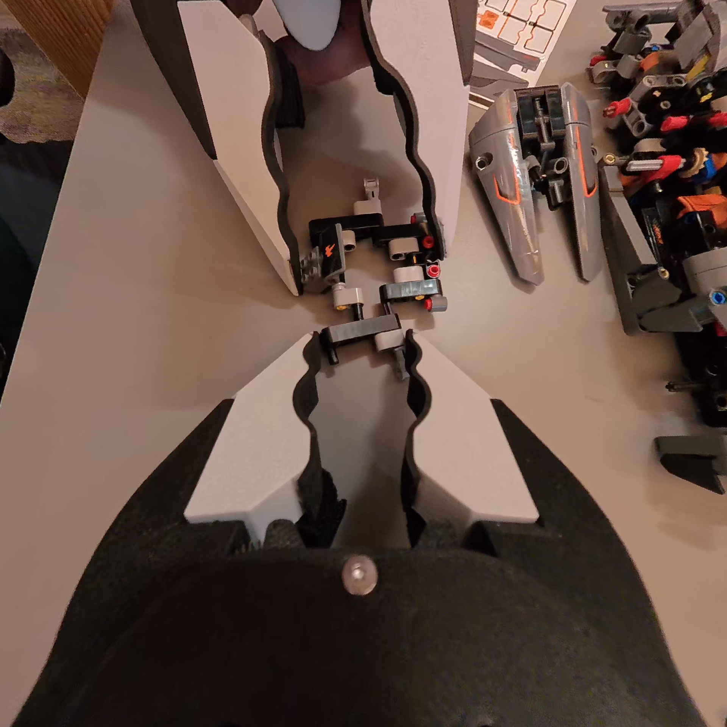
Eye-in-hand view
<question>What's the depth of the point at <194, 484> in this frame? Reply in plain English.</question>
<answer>Looking through the camera, the point at <194, 484> is about 6.7 cm away.</answer>
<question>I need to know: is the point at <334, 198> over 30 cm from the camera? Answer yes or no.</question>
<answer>No</answer>
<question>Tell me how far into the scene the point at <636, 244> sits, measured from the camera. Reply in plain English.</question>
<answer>From the viewpoint of this photo, the point at <636, 244> is 15.5 cm away.</answer>
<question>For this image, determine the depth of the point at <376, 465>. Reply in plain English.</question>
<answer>The z-distance from the camera to the point at <376, 465> is 14.7 cm.</answer>
